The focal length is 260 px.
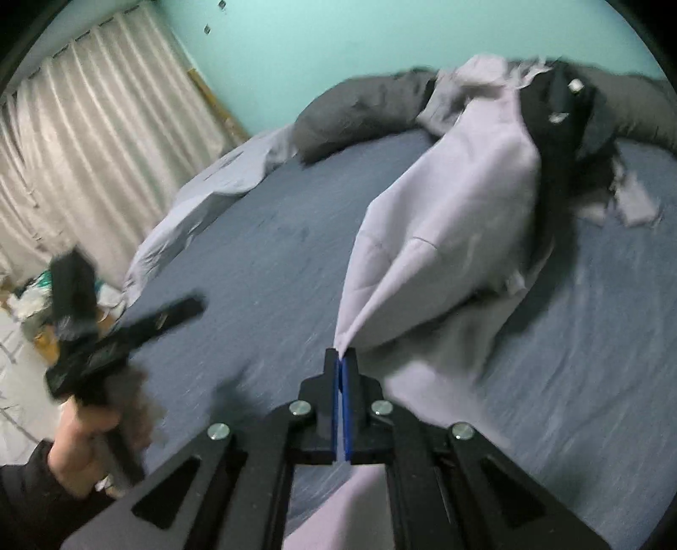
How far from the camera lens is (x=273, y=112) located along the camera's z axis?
131.6 centimetres

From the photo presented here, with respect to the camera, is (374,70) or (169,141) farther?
(169,141)

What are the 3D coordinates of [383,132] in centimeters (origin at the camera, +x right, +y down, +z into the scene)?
(14.1, -50.4, 69.9)

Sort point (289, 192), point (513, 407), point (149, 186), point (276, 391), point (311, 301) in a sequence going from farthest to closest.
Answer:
point (149, 186), point (289, 192), point (311, 301), point (276, 391), point (513, 407)

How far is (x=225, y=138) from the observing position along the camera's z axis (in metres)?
1.528

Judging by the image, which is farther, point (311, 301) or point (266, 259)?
point (266, 259)

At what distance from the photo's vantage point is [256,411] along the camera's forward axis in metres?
0.283

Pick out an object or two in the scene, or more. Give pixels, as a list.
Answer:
- light lilac-grey garment (448, 220)

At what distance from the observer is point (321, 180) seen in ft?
2.387

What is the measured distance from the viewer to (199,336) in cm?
45.6

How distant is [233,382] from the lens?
33.3cm

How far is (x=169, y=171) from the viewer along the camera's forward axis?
1.314 meters

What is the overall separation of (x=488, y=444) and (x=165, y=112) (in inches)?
81.92

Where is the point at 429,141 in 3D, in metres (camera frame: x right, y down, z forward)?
(0.249, -0.412, 0.592)

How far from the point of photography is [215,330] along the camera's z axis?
1.451 feet

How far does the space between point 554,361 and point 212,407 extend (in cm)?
41.5

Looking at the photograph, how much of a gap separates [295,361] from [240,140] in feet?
6.261

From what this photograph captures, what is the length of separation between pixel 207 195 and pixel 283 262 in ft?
2.282
